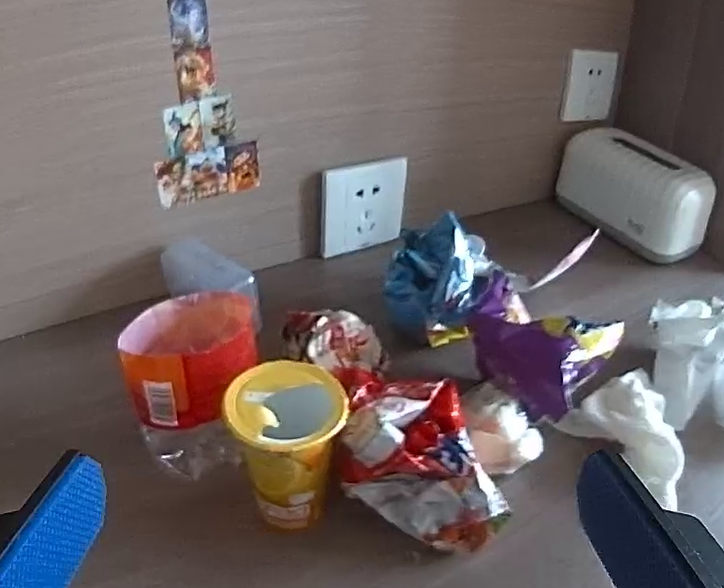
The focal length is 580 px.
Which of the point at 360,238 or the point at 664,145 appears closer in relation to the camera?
the point at 360,238

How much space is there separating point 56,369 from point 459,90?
0.42 m

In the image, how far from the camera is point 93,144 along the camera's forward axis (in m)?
0.37

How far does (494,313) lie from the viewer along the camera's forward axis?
13.14 inches

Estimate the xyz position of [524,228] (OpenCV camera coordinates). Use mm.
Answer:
(173, -70, 597)

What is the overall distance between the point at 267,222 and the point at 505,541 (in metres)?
0.32

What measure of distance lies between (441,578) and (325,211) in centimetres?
32.2

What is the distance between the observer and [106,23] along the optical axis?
329 millimetres

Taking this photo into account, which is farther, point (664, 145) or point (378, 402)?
point (664, 145)

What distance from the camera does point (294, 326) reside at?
373 millimetres

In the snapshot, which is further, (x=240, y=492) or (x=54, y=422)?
(x=54, y=422)

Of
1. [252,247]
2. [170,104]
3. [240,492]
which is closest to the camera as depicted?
[240,492]

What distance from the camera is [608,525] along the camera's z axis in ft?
0.31

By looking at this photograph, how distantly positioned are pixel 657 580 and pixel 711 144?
0.62 meters

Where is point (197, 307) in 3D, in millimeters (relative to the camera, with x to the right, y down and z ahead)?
(-89, 7, 303)

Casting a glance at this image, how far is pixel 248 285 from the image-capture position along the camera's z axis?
401 mm

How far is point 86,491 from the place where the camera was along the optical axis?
9.6 cm

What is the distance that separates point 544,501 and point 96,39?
1.351 feet

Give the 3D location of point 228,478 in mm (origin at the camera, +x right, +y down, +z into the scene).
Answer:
(-78, 109, 320)

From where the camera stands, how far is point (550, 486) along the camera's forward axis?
325mm

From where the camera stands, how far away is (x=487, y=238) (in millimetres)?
573

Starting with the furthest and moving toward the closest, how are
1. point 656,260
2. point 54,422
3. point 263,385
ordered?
point 656,260
point 54,422
point 263,385

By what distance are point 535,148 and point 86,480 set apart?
1.956 feet
